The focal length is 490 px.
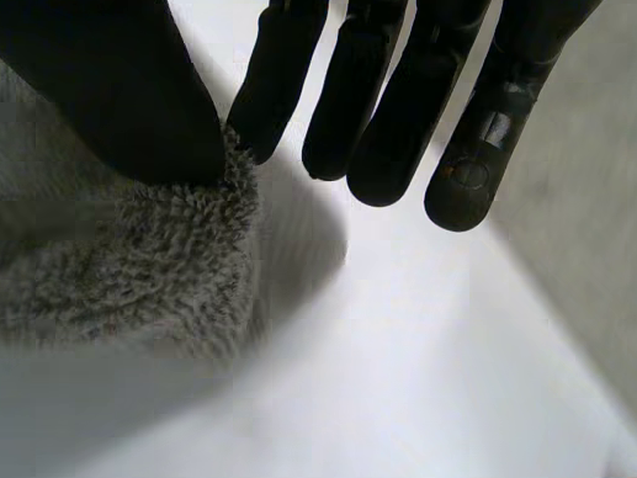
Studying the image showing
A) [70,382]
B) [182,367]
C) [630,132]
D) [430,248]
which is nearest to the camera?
[70,382]

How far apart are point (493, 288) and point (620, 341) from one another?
214 mm

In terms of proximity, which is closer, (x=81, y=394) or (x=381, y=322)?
(x=81, y=394)

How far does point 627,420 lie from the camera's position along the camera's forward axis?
22.37 inches

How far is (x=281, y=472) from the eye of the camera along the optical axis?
0.189 m

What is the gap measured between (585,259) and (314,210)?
414 millimetres

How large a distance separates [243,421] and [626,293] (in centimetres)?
53.0

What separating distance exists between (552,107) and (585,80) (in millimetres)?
44

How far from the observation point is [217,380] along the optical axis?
19.1 cm

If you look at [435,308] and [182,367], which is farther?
[435,308]

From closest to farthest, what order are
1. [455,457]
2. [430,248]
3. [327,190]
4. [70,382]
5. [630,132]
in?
[70,382], [455,457], [327,190], [430,248], [630,132]

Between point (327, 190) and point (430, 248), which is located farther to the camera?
point (430, 248)

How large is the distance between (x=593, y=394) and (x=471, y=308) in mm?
227

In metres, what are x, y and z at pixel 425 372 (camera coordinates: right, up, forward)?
(0.065, -0.081, 0.301)

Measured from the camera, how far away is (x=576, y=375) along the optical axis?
519 millimetres

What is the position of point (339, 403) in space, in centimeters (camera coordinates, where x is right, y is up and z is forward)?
(1.0, -7.7, 23.3)

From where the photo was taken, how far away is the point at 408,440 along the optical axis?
25.3cm

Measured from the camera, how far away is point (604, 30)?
530 millimetres

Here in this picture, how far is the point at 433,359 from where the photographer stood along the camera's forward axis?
0.316 meters

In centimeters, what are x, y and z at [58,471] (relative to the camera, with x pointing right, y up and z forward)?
(-7.3, -6.6, 13.7)

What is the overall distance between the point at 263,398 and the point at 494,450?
18.1 centimetres

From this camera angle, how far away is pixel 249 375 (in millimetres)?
204

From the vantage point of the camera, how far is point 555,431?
39.0 cm
